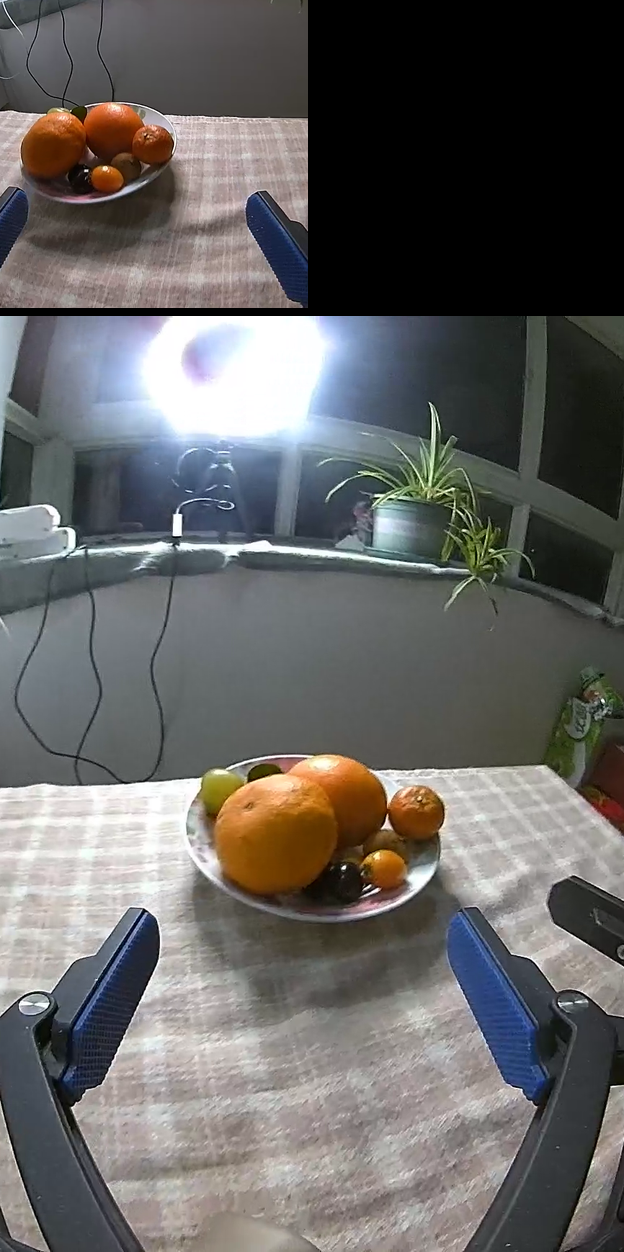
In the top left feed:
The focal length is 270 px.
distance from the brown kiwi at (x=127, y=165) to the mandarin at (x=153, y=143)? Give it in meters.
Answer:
0.03 meters.
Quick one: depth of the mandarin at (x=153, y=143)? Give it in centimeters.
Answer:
24 centimeters.
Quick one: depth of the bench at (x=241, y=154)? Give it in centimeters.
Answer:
29 centimeters.
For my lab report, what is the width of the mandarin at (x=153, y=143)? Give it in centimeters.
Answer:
4 centimeters.
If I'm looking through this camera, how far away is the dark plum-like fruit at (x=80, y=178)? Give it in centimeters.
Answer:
24 centimeters.
